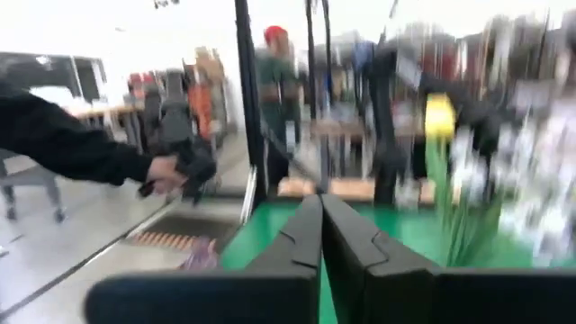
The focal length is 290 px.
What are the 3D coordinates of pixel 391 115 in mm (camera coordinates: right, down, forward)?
(268, -113, 756)

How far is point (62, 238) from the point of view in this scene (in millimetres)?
2835

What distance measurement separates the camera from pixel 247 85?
2.611 feet

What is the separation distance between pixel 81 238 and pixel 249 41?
296.6 cm

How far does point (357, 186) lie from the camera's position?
3.138 ft

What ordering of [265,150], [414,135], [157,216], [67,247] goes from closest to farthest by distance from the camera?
[265,150] → [414,135] → [67,247] → [157,216]

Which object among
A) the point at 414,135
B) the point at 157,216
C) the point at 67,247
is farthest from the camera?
the point at 157,216

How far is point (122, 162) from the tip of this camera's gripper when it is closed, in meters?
0.549

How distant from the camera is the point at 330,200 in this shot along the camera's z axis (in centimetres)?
9.8

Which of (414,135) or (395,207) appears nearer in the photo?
(395,207)

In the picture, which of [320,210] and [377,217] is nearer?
[320,210]

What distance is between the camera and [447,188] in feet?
1.164

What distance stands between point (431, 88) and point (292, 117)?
6.316ft

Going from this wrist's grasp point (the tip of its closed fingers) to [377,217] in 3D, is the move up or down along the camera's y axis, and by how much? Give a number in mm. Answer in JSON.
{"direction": "down", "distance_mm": 133}

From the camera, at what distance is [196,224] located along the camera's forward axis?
2915mm

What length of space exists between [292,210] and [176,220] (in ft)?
8.320

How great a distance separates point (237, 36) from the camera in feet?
2.496

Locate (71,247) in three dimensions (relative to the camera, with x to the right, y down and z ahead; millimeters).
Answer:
(-1980, 805, 2649)

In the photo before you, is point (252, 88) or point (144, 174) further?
point (252, 88)

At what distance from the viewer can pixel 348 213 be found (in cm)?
8.6

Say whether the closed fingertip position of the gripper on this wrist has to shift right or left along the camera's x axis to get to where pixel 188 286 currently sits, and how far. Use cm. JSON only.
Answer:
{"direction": "left", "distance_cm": 2.2}

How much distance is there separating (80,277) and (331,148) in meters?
2.151

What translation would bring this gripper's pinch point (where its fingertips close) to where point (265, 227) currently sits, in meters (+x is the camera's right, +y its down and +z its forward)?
(-0.067, 0.158, 0.650)

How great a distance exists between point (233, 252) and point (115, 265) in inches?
86.10

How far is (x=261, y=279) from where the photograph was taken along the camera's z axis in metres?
0.036

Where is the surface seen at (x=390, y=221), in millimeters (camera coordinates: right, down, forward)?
(257, 157, 731)
